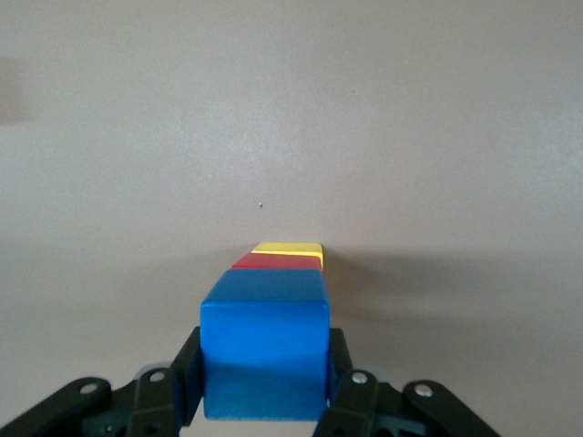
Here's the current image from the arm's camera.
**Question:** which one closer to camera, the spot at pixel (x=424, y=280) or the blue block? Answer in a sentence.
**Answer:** That would be the blue block.

